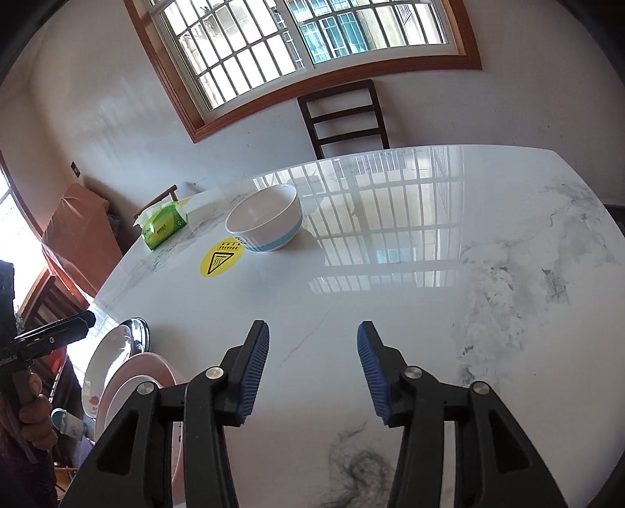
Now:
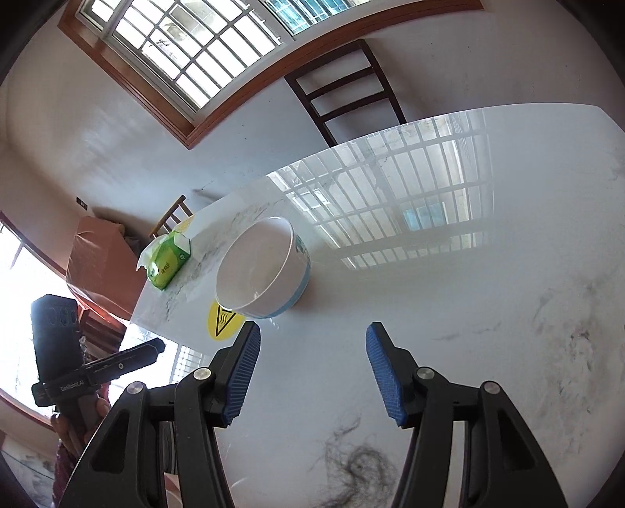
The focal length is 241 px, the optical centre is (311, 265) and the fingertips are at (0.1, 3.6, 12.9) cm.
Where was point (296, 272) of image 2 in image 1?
[292, 218]
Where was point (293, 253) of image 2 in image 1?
[294, 205]
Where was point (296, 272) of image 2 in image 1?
[292, 218]
